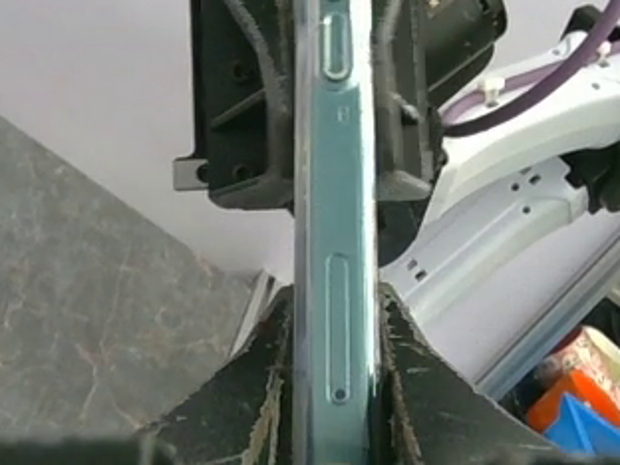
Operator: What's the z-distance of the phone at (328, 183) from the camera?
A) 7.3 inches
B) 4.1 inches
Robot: B
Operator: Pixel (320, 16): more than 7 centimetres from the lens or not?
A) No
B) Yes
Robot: B
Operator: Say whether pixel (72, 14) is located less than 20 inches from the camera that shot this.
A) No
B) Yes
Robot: A
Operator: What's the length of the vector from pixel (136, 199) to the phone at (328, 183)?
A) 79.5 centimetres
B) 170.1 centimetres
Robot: A
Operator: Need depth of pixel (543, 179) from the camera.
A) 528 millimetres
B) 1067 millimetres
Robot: A
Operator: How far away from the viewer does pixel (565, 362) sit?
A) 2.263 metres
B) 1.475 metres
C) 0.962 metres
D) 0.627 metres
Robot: C
